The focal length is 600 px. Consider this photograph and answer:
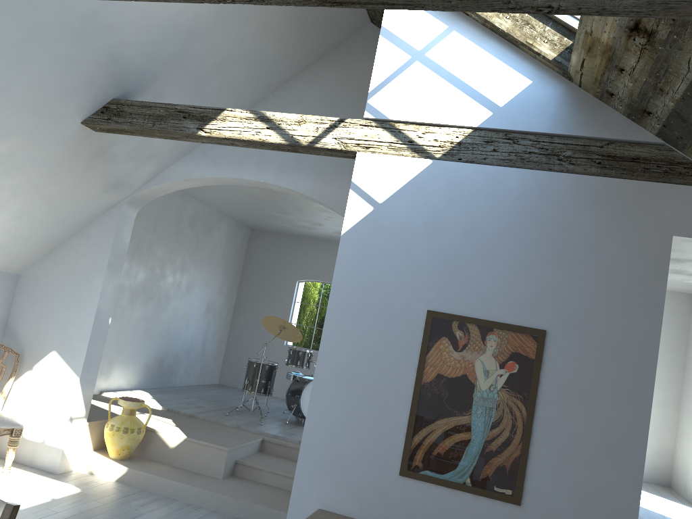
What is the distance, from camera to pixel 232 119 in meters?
4.49

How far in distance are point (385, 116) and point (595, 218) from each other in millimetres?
1540

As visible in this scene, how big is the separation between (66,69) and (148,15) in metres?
0.71

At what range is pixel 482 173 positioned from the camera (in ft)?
12.9

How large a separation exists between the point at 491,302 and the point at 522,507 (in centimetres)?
122

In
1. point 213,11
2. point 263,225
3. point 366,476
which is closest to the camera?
point 366,476

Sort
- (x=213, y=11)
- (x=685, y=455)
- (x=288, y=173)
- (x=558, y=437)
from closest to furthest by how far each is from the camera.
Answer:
(x=558, y=437)
(x=213, y=11)
(x=288, y=173)
(x=685, y=455)

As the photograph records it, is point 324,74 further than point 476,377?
Yes

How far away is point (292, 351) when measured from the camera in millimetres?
8338

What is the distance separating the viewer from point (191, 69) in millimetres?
4986

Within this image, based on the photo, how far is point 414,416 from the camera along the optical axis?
3.77 meters

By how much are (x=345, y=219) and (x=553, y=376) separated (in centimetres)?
166

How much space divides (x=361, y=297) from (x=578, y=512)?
5.95 feet

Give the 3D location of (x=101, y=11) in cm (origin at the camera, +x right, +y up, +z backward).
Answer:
(-165, 168, -404)

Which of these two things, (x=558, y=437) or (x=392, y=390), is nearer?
(x=558, y=437)

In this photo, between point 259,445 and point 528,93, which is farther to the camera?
point 259,445

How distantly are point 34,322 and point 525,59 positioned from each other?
5.26 meters

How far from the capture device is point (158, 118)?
466 cm

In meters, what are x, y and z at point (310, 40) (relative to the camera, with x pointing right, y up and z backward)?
(-0.32, 2.00, -5.49)

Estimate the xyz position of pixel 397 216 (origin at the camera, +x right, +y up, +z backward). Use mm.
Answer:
(347, 288, -4026)

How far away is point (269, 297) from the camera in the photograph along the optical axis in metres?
11.1

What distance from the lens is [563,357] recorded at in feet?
11.9

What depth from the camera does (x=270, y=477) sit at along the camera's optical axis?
6.24m
